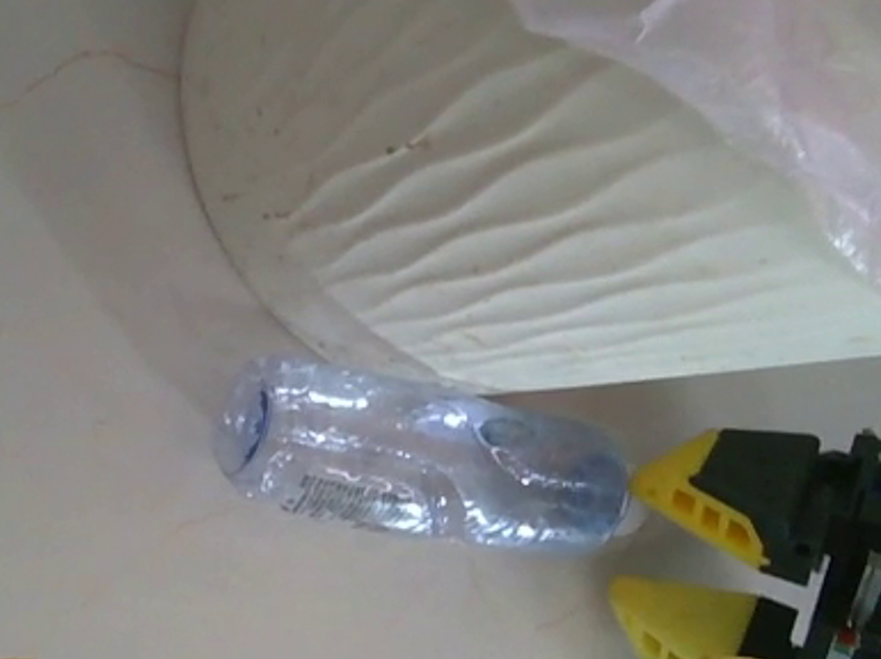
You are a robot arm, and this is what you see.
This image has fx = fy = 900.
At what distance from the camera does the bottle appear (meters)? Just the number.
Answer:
0.307
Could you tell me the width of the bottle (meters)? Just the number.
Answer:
0.052
